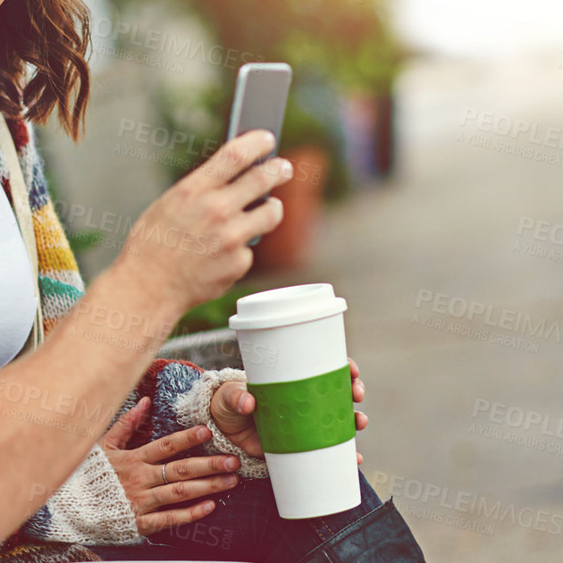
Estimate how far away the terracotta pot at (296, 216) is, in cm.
744.5
